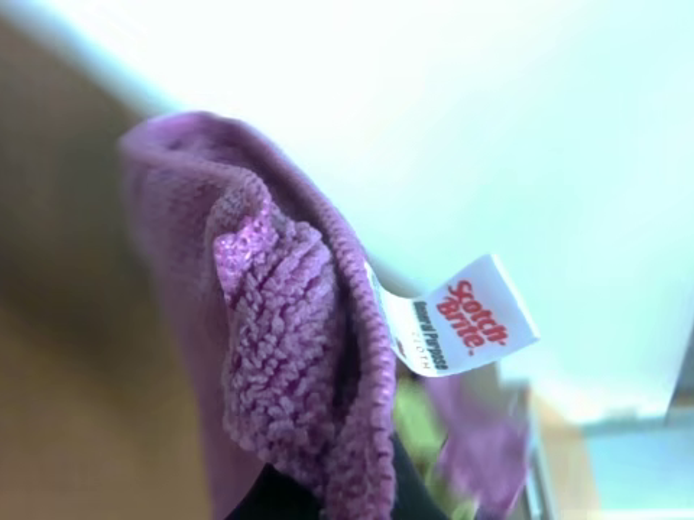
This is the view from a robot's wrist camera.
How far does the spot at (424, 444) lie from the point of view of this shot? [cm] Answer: 48.8
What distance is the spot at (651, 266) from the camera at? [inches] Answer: 25.3
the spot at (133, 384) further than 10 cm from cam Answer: Yes.
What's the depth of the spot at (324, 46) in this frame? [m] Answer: 0.298
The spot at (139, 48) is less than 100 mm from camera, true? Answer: No.
